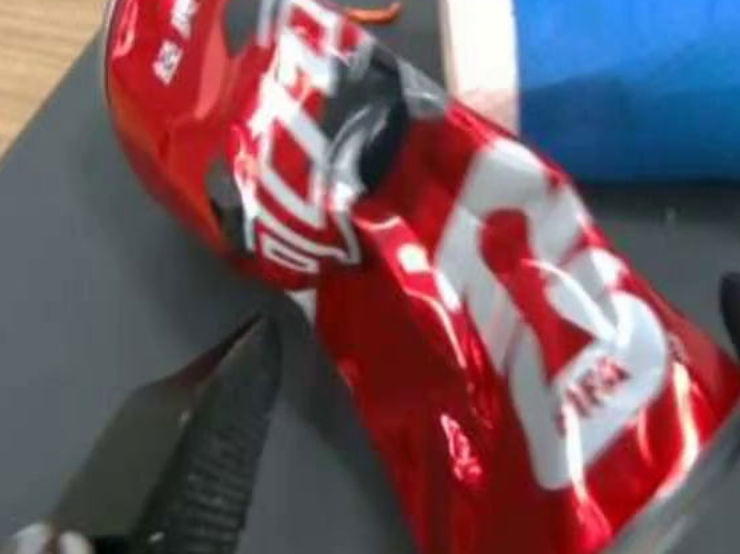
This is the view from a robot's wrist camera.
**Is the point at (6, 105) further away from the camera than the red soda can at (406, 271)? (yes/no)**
yes

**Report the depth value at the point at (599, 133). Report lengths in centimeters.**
about 16.2 cm

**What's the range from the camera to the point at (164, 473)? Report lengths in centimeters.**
about 9.0 cm

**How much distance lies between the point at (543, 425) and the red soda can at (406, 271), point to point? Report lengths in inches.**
about 1.2 in

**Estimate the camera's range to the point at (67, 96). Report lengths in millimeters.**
about 201 mm

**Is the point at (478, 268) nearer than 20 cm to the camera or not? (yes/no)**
yes

